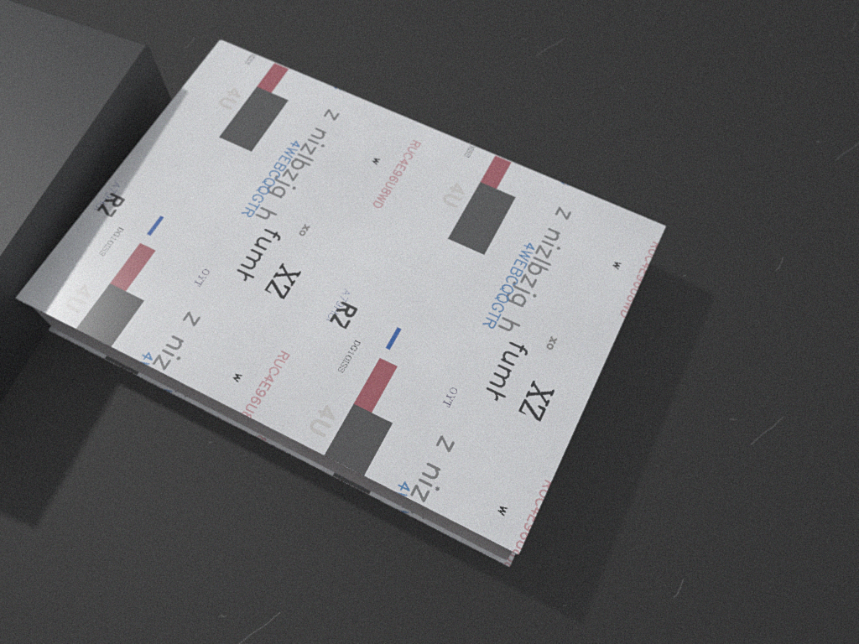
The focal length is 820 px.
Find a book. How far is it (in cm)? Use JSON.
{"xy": [354, 292], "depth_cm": 32.5}
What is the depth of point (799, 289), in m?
0.363
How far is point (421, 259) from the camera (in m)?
0.331
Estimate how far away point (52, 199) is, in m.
0.324
